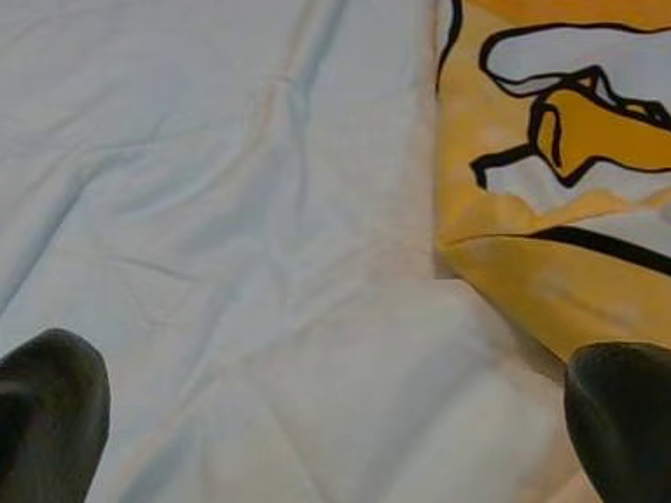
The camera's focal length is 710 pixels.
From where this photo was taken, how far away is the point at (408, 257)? 0.28 meters.
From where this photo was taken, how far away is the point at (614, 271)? 0.24 meters.
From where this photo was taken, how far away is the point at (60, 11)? 0.35 meters.
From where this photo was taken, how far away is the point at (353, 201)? 0.29 meters.
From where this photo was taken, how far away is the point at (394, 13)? 0.40 meters.
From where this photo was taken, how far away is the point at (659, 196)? 0.25 meters.
